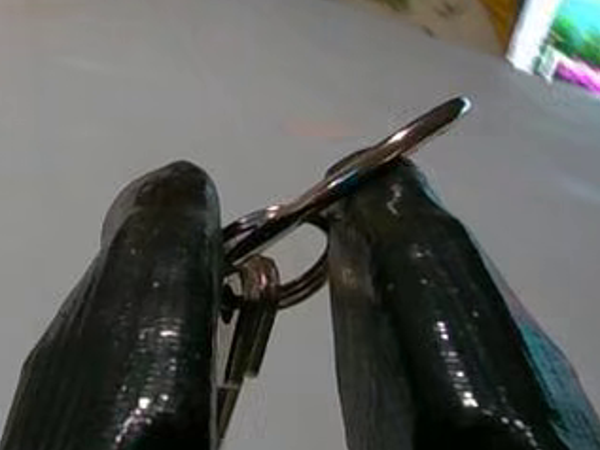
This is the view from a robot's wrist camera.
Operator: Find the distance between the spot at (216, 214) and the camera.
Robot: About 8.7 cm.
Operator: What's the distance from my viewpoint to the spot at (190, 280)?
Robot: About 7.1 cm.
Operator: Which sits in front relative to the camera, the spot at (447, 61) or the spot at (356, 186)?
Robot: The spot at (356, 186).
